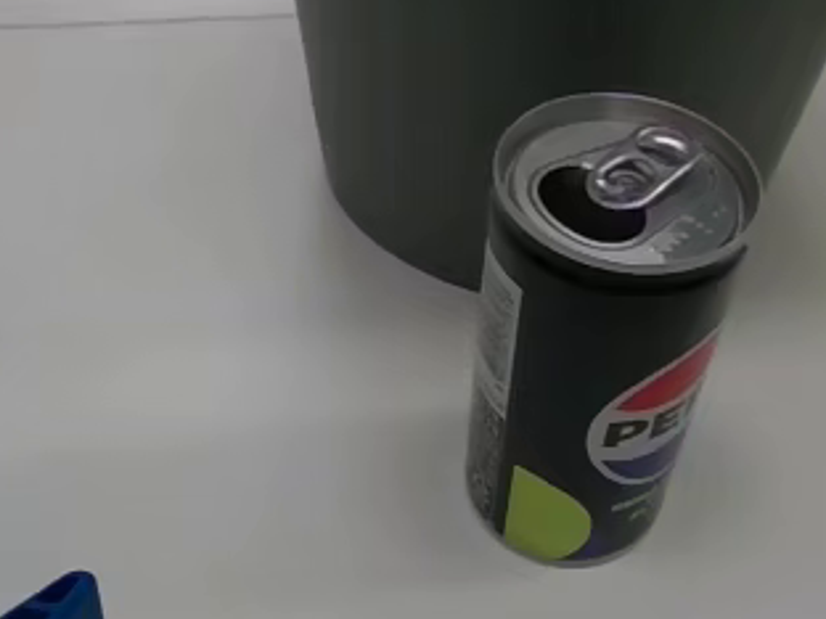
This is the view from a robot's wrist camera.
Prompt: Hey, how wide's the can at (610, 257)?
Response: roughly 4.8 centimeters

